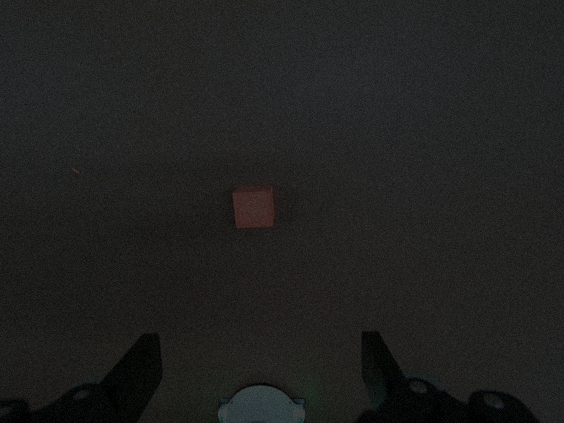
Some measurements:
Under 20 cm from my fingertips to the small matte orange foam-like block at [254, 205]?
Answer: No.
